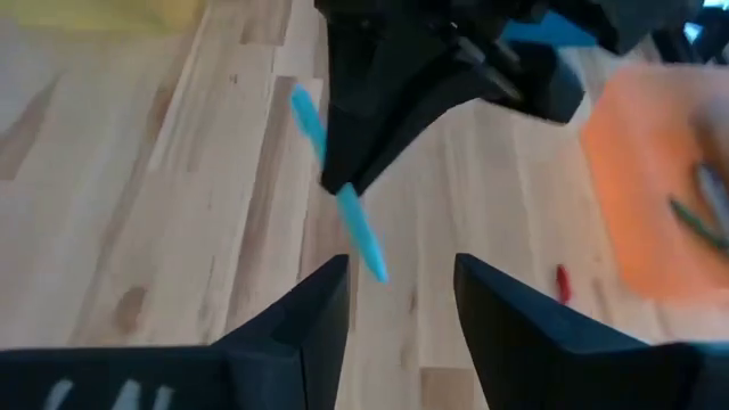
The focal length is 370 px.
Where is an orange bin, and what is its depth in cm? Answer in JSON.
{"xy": [656, 126], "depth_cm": 34.7}
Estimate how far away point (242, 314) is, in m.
0.25
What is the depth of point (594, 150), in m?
0.32
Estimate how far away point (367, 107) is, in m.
0.16
